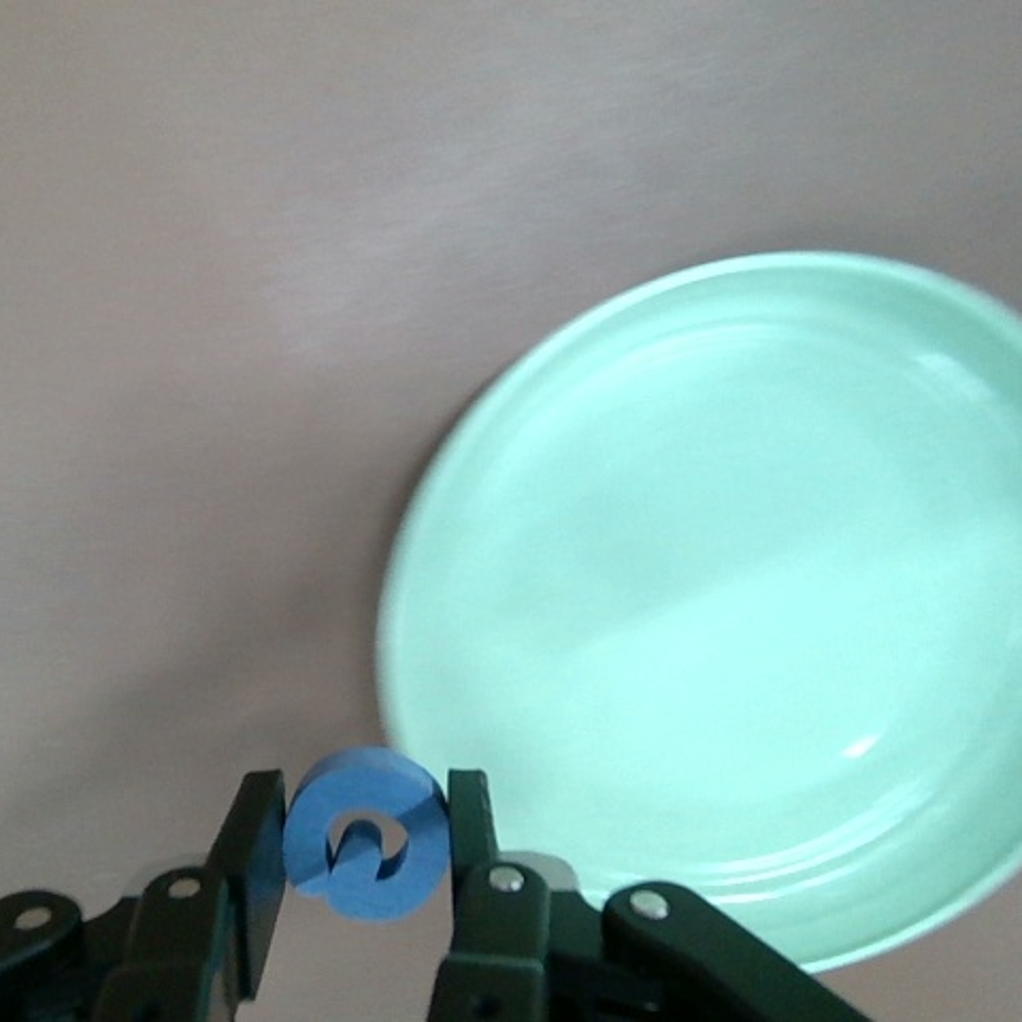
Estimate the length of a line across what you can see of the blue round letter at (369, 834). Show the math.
Real span ≈ 3.1 cm
Endpoints: (330, 905), (411, 760)
Span in the image = √((411 − 330)² + (905 − 760)²) = 166 px
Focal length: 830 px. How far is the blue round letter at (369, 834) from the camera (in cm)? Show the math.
Distance = focal length × real span / span in the image = 830 × 3.1 / 166 = 15.5 cm
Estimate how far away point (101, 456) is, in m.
0.224
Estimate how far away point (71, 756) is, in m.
0.241
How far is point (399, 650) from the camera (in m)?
0.210
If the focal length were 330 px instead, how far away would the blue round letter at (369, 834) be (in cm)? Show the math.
Distance = focal length × real span / span in the image = 330 × 3.1 / 166 = 6.2 cm
